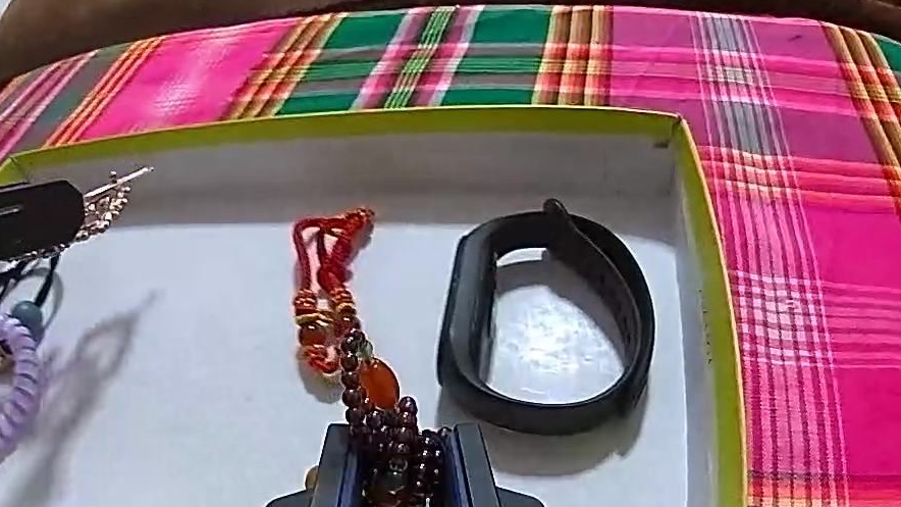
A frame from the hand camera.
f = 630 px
Question: I'm about to grab the black wristband. How wide is it?
Answer: 5 centimetres, roughly.

Question: depth from camera for the tray
Answer: About 18 centimetres from the camera.

